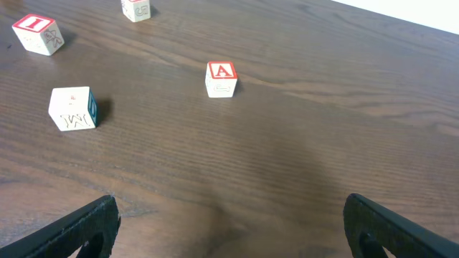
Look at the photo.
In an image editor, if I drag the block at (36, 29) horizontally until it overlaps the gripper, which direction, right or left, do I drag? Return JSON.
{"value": "right"}
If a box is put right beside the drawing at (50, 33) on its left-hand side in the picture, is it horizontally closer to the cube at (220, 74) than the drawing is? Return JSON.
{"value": "no"}
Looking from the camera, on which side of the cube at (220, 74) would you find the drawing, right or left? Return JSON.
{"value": "left"}
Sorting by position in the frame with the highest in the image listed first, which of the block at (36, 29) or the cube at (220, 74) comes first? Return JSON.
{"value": "the block"}
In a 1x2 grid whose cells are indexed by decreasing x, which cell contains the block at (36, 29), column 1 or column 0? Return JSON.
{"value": "column 1"}
